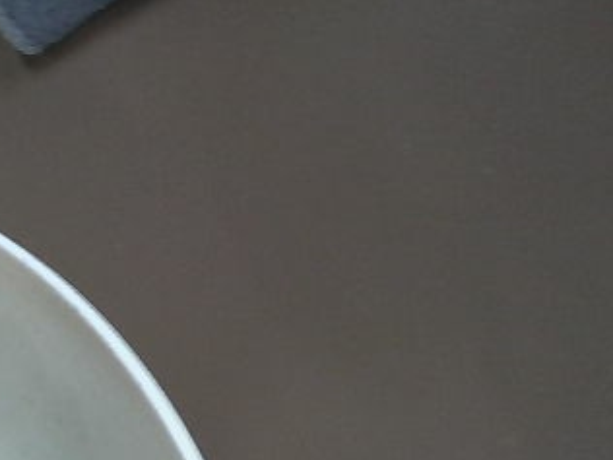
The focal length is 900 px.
**How much distance separates the camera from point 445,340?**
about 267 millimetres

**Depth to point 373,398, please.**
about 272 millimetres

**Say the depth of point 489,197.**
about 264 millimetres

**depth of point 41,383**
about 167 millimetres

**Depth of point 20,237 from the viewer?**
about 308 millimetres

**From where the camera sits, does point 109,441 lie nearer than point 600,369? Write 1 for yes and 0 for no.**
1

